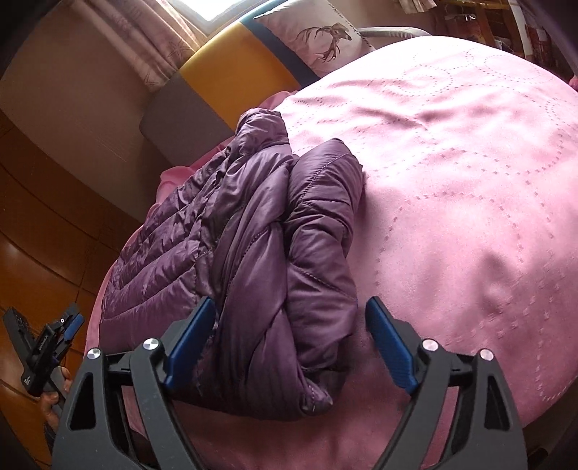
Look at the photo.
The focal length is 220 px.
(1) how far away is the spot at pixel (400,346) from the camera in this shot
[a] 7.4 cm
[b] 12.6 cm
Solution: [a] 7.4 cm
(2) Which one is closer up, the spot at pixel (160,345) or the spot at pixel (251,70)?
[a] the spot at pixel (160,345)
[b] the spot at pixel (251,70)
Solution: [a] the spot at pixel (160,345)
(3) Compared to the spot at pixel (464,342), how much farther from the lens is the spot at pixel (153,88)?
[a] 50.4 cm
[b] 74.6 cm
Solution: [b] 74.6 cm
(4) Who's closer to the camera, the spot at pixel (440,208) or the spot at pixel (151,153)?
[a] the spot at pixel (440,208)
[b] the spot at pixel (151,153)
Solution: [a] the spot at pixel (440,208)
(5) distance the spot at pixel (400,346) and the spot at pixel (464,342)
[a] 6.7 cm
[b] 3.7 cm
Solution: [a] 6.7 cm
